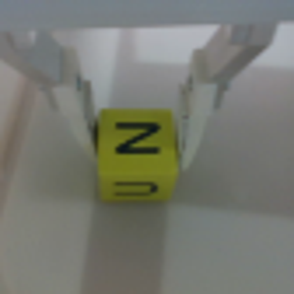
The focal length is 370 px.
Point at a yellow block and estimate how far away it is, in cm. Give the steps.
Position in the image: (138, 159)
Edges: (99, 154), (176, 154)
Apparent size = 176 - 99 = 77 px
Real size ≈ 3.5 cm
Distance = focal length * real size / apparent size = 370 * 3.5 / 77 = 16.8 cm
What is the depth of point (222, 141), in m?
0.204
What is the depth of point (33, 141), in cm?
20.1
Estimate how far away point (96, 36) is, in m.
0.236
